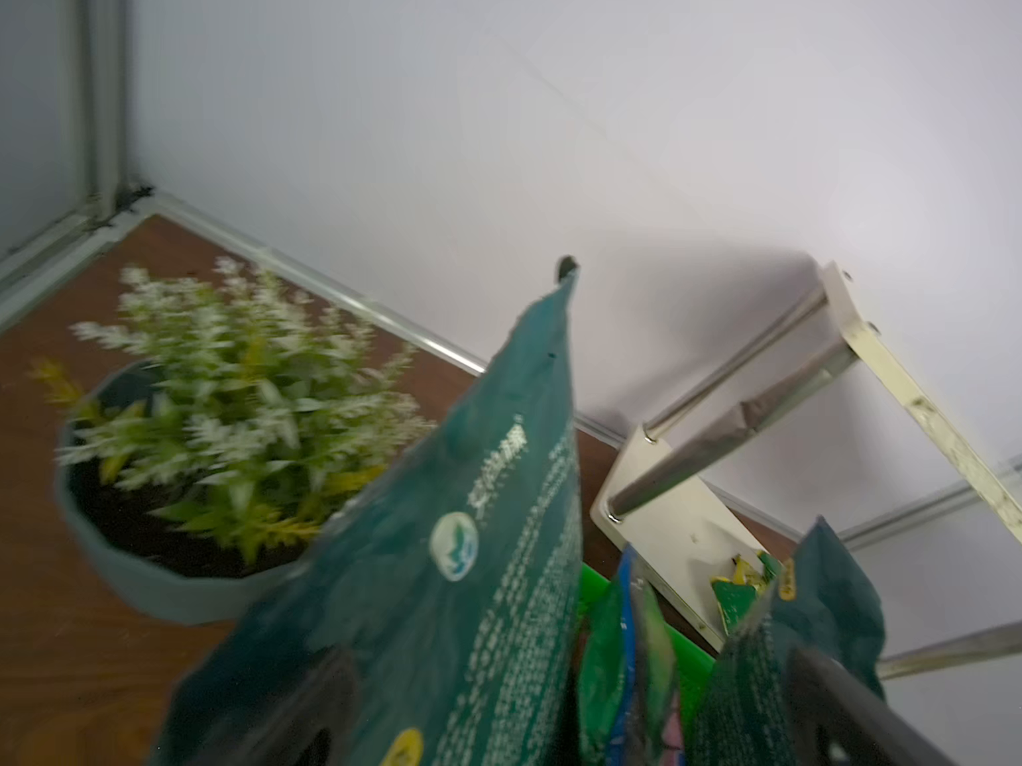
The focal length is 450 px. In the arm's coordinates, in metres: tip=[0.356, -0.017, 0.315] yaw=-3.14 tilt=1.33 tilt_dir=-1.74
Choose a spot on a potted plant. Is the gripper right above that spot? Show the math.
Potted plant: pixel (203, 419)
Spot straight below the gripper: (457, 703)
Gap right in the picture ~ -0.102 m
Gap up in the picture ~ 0.093 m
Picture right, in the arm's axes = (cos(yaw), sin(yaw)) = (cos(-3.14), sin(-3.14)) = (-1.000, -0.002)
Picture up, in the arm's axes = (-sin(yaw), cos(yaw)) = (0.002, -1.000)
Move = gap right * picture right + gap up * picture up = -0.102 * (-1.000, -0.002) + 0.093 * (0.002, -1.000) = (0.102, -0.093) m
Goal = tip + move = (0.356, -0.017) + (0.102, -0.093) = (0.458, -0.110) m
Distance to move = sqrt(0.102**2 + (-0.093)**2) = 0.138 m
Lined up (within 0.02 m)? 0.138 >= 0.02, so no
